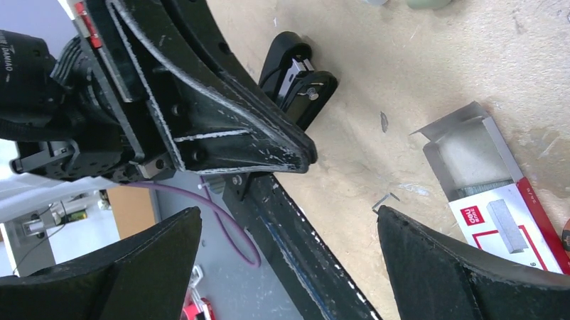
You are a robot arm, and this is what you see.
The lateral offset of the red-and-white box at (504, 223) from the gripper fingertips is 4.4 inches to the right.
